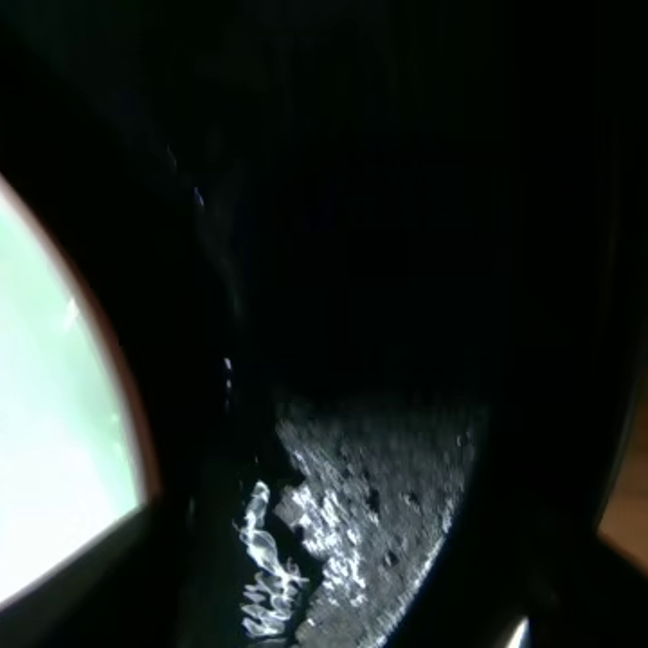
Q: What distance is the tray located at <386, 234> from the camera at? Answer in inches.
A: 4
